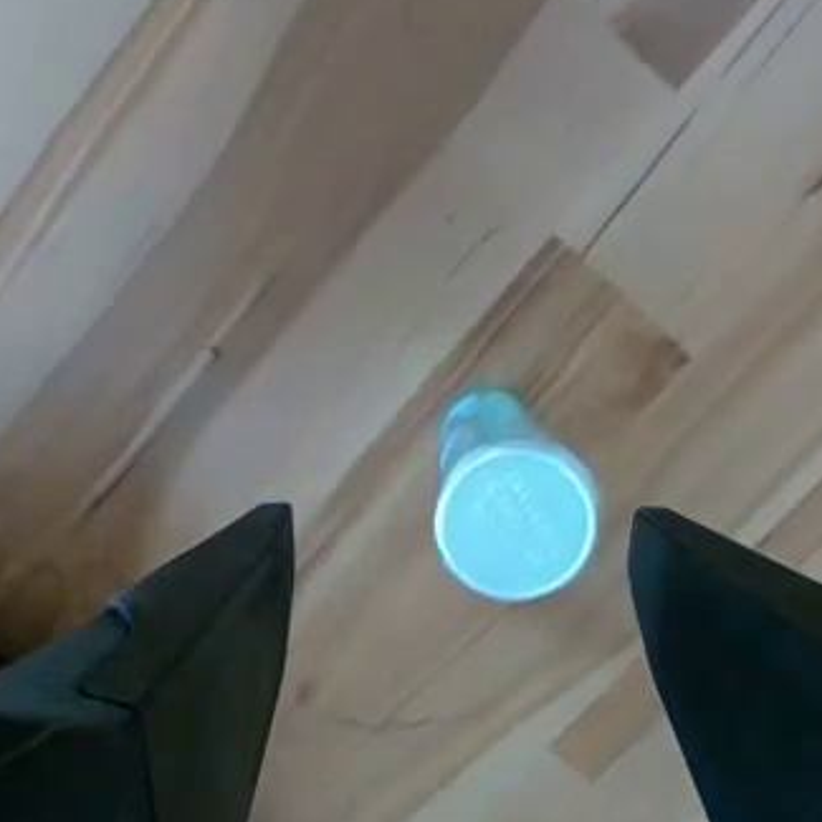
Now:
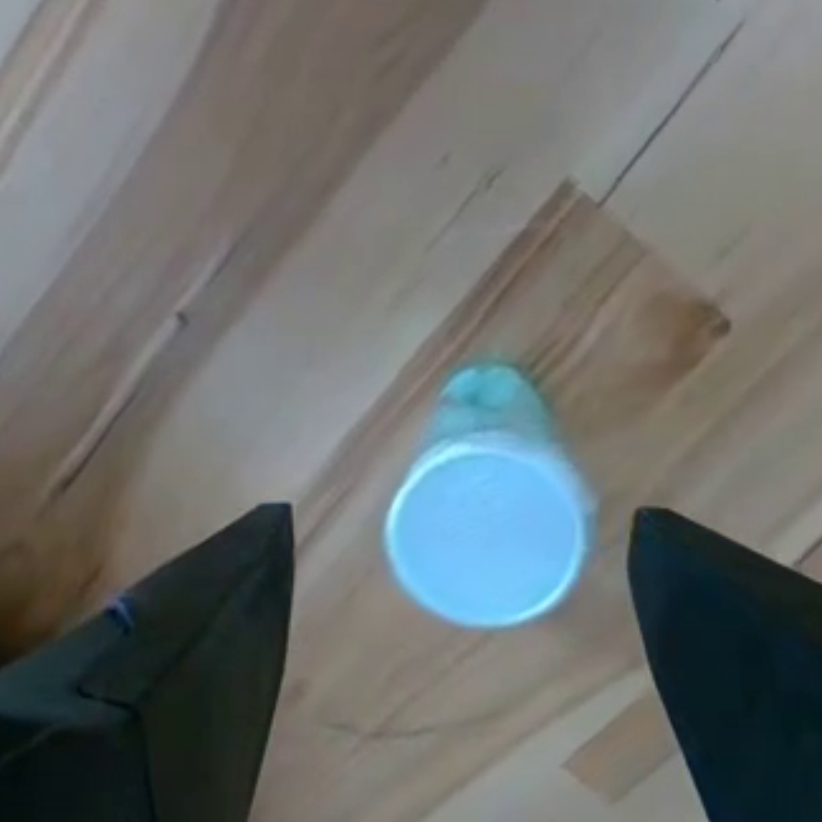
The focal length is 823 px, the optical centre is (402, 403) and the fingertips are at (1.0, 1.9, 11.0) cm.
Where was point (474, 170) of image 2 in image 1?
[475, 227]
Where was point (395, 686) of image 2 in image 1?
[401, 681]
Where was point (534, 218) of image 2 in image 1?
[526, 267]
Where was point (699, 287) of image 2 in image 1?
[663, 326]
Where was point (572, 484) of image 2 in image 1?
[588, 483]
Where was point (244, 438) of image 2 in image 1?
[268, 463]
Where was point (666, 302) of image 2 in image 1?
[636, 339]
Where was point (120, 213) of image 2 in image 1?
[161, 259]
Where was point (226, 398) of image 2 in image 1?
[252, 426]
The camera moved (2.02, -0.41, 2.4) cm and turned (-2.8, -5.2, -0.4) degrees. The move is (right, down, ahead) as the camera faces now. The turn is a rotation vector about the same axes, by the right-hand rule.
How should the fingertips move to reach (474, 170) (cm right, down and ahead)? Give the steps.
In image 1: (475, 227)
Lens distortion: small
Corrected for the turn = (475, 227) rotated by (2.8, 5.2, 0.4) degrees = (554, 183)
Parallax in x = 554 - 474 = 80 px
Pixels from centre = 554 - 402 = 152 px
Depth = (focal length * move right - pixels from centre * move ahead) / parallax = (823 * 2.02 - 152 * 2.4) / 80 = (1662.46 - 364.8) / 80 = 1297.66 / 80 = 16.2 cm
Right of the camera = (x - centre x) * depth / focal length = (474 - 402) * 16.2 / 823 = 1.4 cm
Down from the camera = (y - centre y) * depth / focal length = (170 - 403) * 16.2 / 823 = -4.6 cm
Offset = (right, down, depth) - fingertips = (1.4, -4.6, 16.2) - (1.0, 1.9, 11.0) = (0.4, -6.5, 5.2) cm
Would closing now pinch that exact spot? no
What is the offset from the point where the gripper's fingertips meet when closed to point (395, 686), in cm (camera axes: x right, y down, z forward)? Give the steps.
In image 1: (401, 681)
Lens distortion: small
Corrected for the turn = (401, 681) rotated by (2.8, 5.2, 0.4) degrees = (474, 638)
Parallax in x = 474 - 395 = 79 px
Pixels from centre = 474 - 402 = 72 px
Depth = (focal length * move right - pixels from centre * move ahead) / parallax = (823 * 2.02 - 72 * 2.4) / 79 = (1662.46 - 172.8) / 79 = 1489.66 / 79 = 18.9 cm
Right of the camera = (x - centre x) * depth / focal length = (395 - 402) * 18.9 / 823 = -0.2 cm
Down from the camera = (y - centre y) * depth / focal length = (686 - 403) * 18.9 / 823 = 6.5 cm
Offset = (right, down, depth) - fingertips = (-0.2, 6.5, 18.9) - (1.0, 1.9, 11.0) = (-1.2, 4.6, 7.9) cm
Would closing now pinch that exact spot? no
